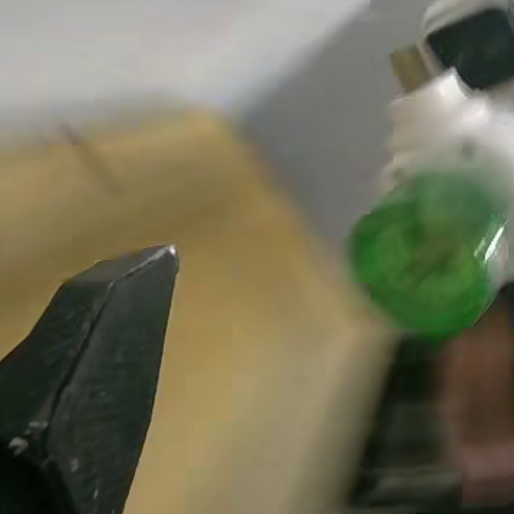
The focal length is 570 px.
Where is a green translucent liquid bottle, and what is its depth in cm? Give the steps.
Pixel: (428, 250)
Edge pixels: (381, 307), (491, 196)
Apparent span = √((491 - 381)² + (307 - 196)²) = 156 px
Physical span ≈ 4.8 cm
Depth = focal length × physical span / apparent span = 570 × 4.8 / 156 = 17.5 cm
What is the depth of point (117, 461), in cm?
7.0
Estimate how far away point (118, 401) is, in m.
0.07
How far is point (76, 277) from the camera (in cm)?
8.3
